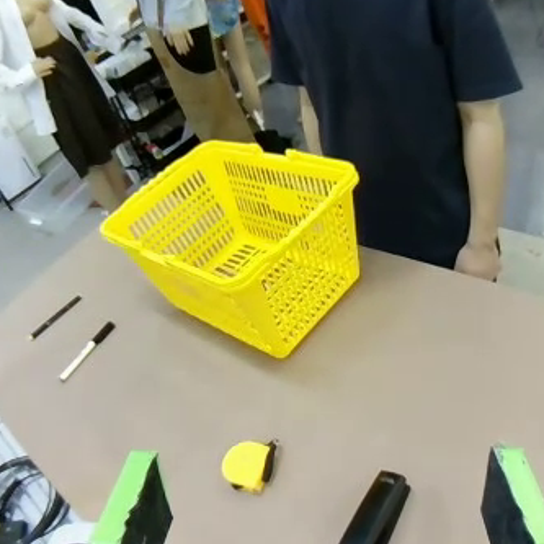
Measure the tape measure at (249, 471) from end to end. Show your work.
Physical size ≈ 6.4 cm
Opposite edges: (249, 441), (249, 492)
Size in pixels = 492 - 441 = 51 px
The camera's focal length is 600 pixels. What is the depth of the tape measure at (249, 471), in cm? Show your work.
Distance from the camera = focal length * physical size / size in pixels = 600 * 6.4 / 51 = 75.3 cm
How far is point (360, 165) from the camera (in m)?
0.93
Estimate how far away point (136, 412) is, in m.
0.94
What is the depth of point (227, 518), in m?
0.72
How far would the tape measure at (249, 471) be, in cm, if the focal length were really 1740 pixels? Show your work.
Distance from the camera = focal length * physical size / size in pixels = 1740 * 6.4 / 51 = 218.4 cm
